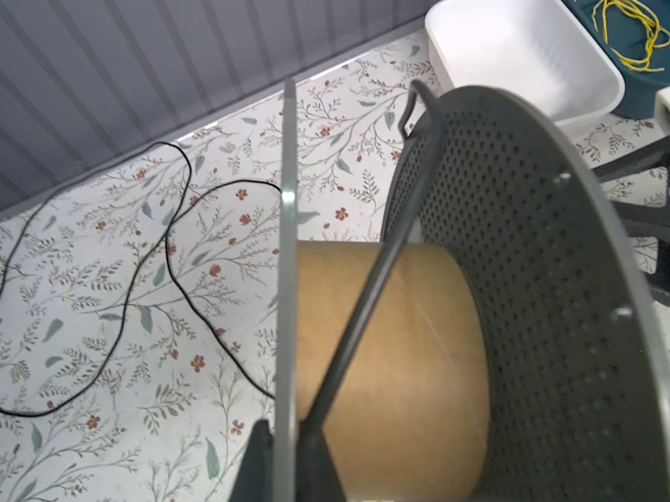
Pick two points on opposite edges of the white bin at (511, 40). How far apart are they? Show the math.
Actual span ≈ 24.4 cm
Edges: (427, 15), (624, 85)
Span in the image = √((624 − 427)² + (85 − 15)²) = 209 px
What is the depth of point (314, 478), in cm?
7.4
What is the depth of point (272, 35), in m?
0.614
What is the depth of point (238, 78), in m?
0.650
